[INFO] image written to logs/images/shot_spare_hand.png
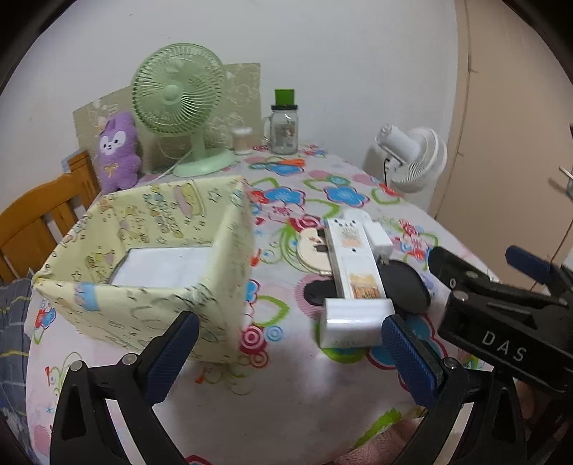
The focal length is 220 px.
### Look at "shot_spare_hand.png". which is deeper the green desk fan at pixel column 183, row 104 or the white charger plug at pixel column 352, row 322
That's the green desk fan.

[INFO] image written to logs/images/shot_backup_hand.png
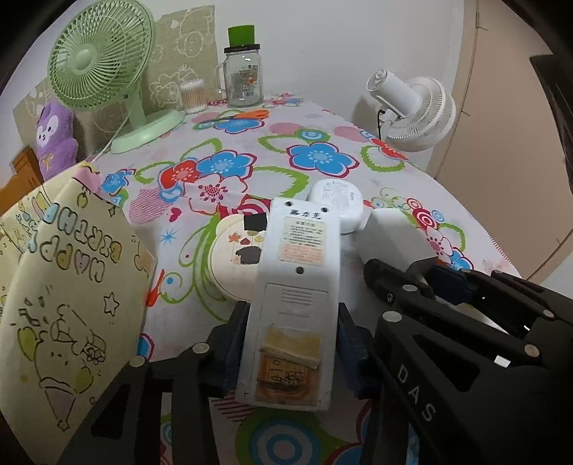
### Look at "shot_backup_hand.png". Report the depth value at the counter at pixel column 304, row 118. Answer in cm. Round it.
Its depth is about 32 cm.

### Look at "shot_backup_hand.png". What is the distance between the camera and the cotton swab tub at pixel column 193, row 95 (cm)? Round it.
About 35 cm.

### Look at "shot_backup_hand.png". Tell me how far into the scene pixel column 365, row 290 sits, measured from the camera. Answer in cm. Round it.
Roughly 14 cm from the viewpoint.

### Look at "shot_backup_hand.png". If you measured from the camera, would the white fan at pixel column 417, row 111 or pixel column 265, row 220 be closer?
Pixel column 265, row 220, it seems.

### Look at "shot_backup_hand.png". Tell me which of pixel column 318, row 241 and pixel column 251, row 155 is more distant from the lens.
Pixel column 251, row 155 is farther.

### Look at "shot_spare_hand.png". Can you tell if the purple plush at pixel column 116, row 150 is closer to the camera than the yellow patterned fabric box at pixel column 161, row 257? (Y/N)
N.

